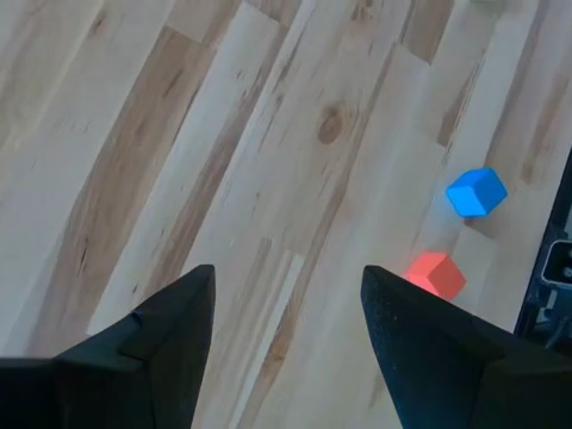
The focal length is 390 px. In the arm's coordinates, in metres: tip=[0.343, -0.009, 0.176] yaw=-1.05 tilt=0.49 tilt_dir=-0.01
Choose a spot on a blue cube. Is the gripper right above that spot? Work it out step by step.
Blue cube: pixel (476, 192)
Spot straight below the gripper: (210, 260)
Gap right in the image ≈ 0.217 m
Gap up in the image ≈ 0.055 m
Image right, in the arm's axes = (cos(yaw), sin(yaw)) = (cos(-1.05), sin(-1.05)) = (0.498, -0.867)
Image up, in the arm's axes = (-sin(yaw), cos(yaw)) = (0.867, 0.498)
Move = gap right · image right + gap up · image up = 0.217 · (0.498, -0.867) + 0.055 · (0.867, 0.498) = (0.156, -0.161) m
Target = tip + move = (0.343, -0.009) + (0.156, -0.161) = (0.499, -0.170) m
Length of the move = √(0.156² + (-0.161)²) = 0.224 m
Lined up (within 0.02 m)? 0.224 ≥ 0.02, so no
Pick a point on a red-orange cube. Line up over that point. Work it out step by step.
Red-orange cube: pixel (433, 273)
Spot straight below the gripper: (210, 260)
Gap right in the image ≈ 0.174 m
Gap up in the image ≈ -0.011 m
Image right, in the arm's axes = (cos(yaw), sin(yaw)) = (cos(-1.05), sin(-1.05)) = (0.498, -0.867)
Image up, in the arm's axes = (-sin(yaw), cos(yaw)) = (0.867, 0.498)
Move = gap right · image right + gap up · image up = 0.174 · (0.498, -0.867) + (-0.011) · (0.867, 0.498) = (0.077, -0.156) m
Target = tip + move = (0.343, -0.009) + (0.077, -0.156) = (0.420, -0.165) m
Length of the move = √(0.077² + (-0.156)²) = 0.174 m
Lined up already (within 0.02 m)? 0.174 ≥ 0.02, so no
